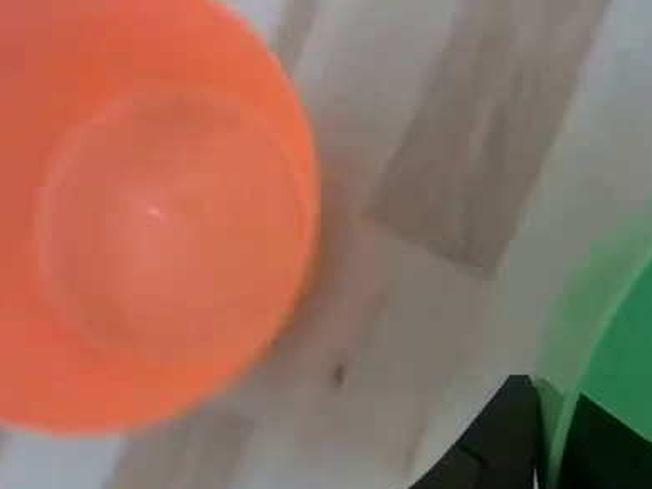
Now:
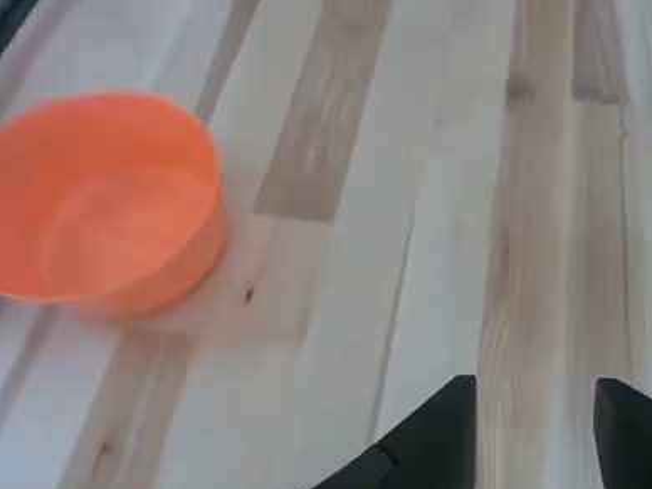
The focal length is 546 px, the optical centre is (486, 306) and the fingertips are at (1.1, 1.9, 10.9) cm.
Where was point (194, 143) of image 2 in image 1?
[267, 79]
